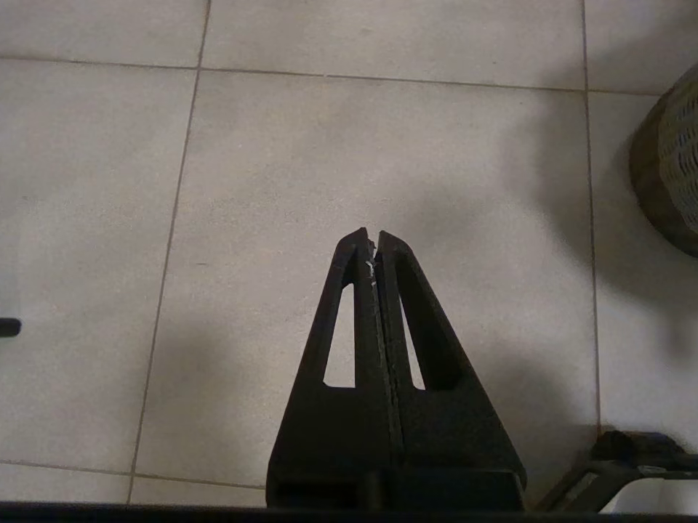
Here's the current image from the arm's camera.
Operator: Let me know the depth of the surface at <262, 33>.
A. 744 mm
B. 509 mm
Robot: A. 744 mm
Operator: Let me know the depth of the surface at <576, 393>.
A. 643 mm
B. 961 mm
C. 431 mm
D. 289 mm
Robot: A. 643 mm
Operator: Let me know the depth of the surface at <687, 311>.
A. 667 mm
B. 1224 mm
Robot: A. 667 mm
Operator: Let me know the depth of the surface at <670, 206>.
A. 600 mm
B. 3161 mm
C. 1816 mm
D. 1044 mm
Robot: A. 600 mm
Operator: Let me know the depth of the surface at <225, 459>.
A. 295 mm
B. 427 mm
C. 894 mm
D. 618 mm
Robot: D. 618 mm
